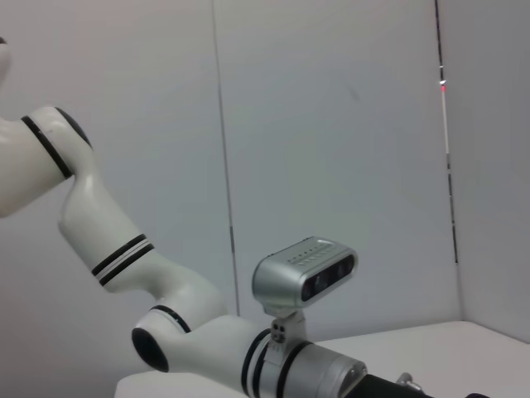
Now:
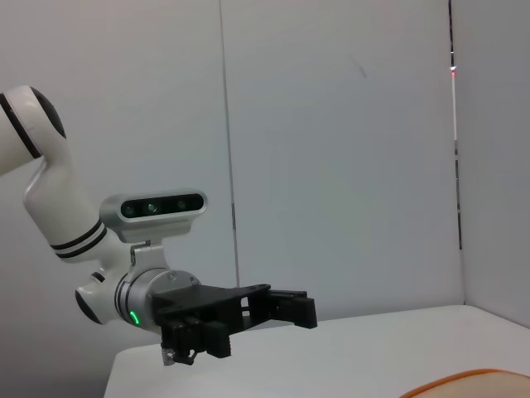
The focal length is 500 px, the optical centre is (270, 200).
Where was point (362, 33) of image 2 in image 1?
[352, 53]
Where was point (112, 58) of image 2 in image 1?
[107, 84]
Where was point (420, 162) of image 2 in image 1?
[413, 178]
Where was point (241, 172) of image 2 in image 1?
[237, 192]
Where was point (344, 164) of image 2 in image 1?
[338, 182]
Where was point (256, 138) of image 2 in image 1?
[251, 159]
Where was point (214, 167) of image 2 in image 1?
[211, 189]
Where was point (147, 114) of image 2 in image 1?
[143, 138]
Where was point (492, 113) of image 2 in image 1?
[482, 128]
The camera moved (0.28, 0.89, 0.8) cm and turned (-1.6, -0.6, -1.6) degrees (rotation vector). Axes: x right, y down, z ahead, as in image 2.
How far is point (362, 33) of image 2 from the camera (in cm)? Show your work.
In image 1: (352, 53)
Lens distortion: small
Corrected for the turn = (352, 53) rotated by (1.6, 0.6, 1.6) degrees = (362, 40)
Parallax in y = 40 - 33 = 7 px, too small to triangulate
Estimated depth ≈ 86.5 cm
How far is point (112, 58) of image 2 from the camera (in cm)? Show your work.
In image 1: (107, 84)
Lens distortion: small
Corrected for the turn = (107, 84) rotated by (1.6, 0.6, 1.6) degrees = (115, 65)
Parallax in y = 65 - 58 = 7 px, too small to triangulate
Estimated depth ≈ 79.3 cm
